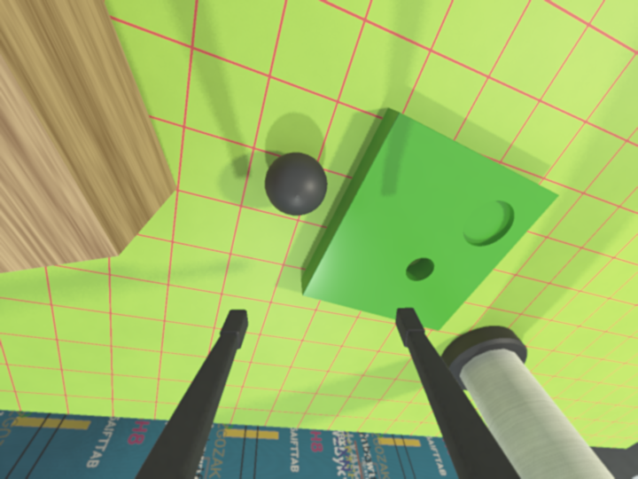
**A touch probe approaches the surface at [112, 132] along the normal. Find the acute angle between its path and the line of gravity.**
Around 90 degrees.

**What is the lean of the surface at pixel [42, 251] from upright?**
Around 90 degrees.

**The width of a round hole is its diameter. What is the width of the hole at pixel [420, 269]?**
Around 2.3 cm.

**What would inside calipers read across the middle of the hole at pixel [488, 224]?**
Around 3.9 cm.

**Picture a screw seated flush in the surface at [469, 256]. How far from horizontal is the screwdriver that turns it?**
Around 90 degrees.

